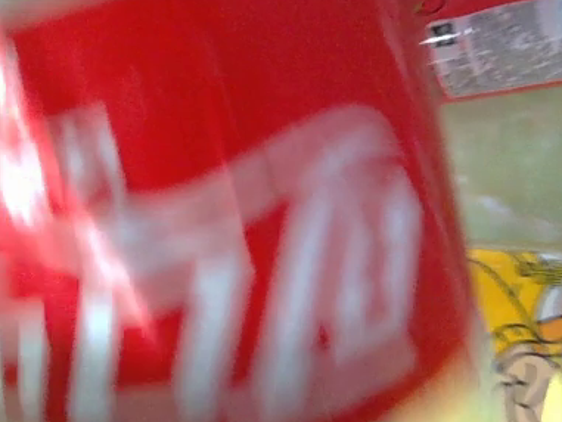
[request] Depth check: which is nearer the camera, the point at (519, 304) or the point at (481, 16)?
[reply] The point at (519, 304).
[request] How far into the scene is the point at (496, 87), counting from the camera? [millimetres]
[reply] 239 mm.
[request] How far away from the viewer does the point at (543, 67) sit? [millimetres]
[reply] 222 mm.
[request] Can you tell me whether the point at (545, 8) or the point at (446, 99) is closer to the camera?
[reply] The point at (545, 8).
